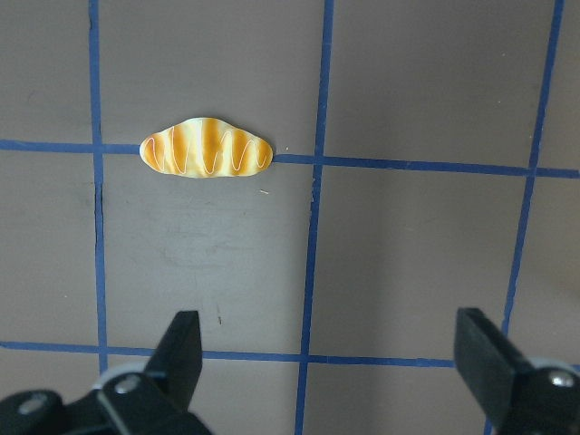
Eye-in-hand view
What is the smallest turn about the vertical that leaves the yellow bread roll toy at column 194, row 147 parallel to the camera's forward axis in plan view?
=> 89°
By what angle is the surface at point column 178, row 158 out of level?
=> 6°
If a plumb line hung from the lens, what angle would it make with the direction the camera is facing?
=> 12°
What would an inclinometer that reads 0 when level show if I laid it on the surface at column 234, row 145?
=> 18°
